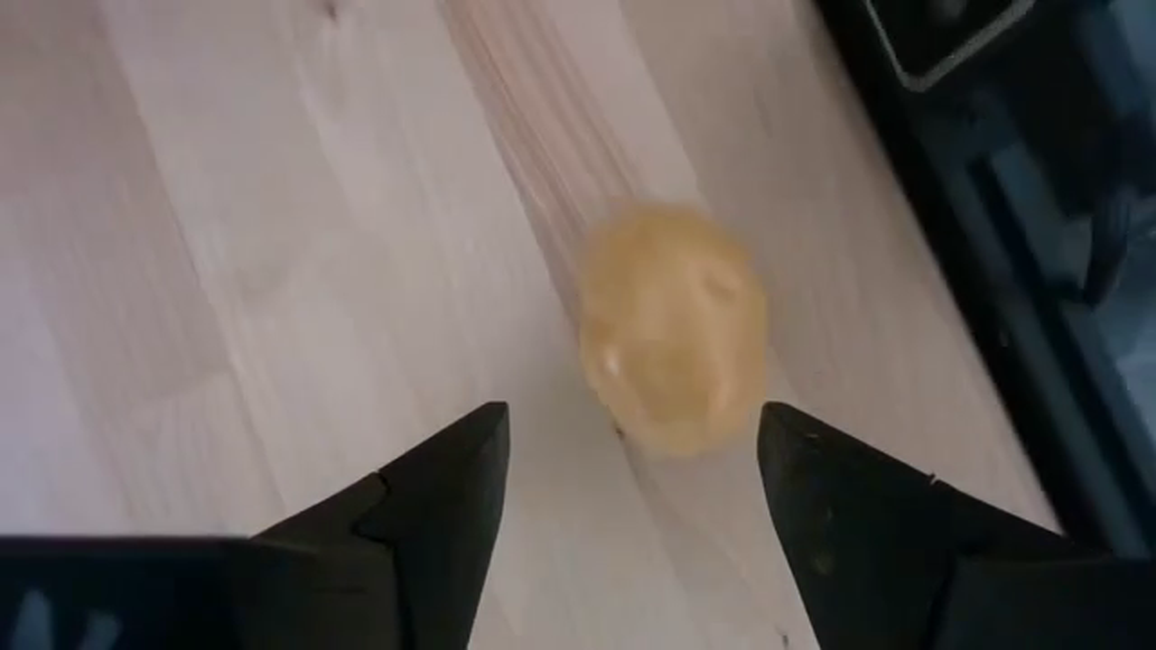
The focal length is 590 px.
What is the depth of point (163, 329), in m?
0.162
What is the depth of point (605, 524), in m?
0.138
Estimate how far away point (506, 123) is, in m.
0.157
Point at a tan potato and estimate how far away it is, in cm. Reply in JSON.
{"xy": [672, 327], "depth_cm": 13.3}
